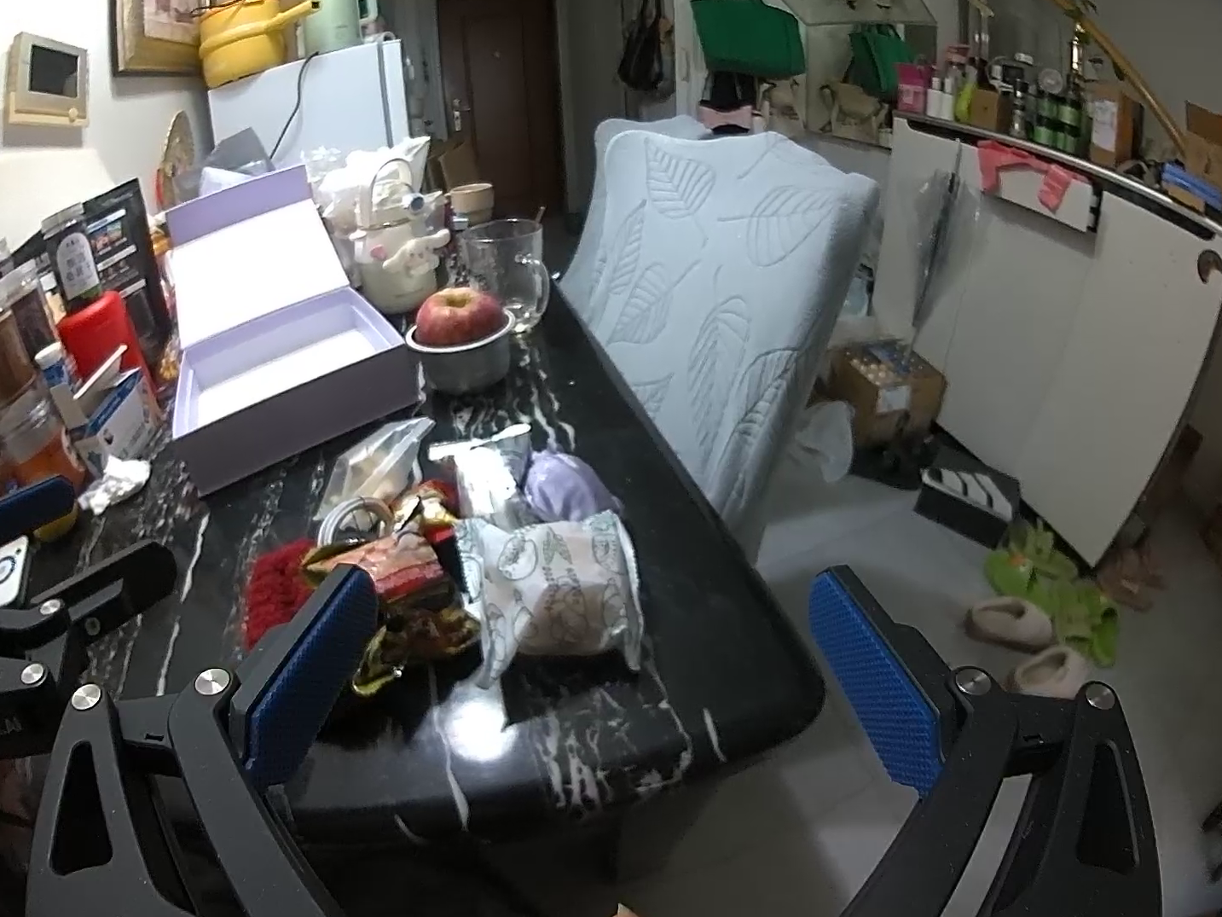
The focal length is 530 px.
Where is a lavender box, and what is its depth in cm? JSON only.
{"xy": [288, 359], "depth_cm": 53.2}
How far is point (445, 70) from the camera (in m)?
3.169
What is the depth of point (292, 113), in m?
0.946
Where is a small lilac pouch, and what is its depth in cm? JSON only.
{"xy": [563, 486], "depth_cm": 28.7}
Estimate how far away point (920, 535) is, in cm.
119.3
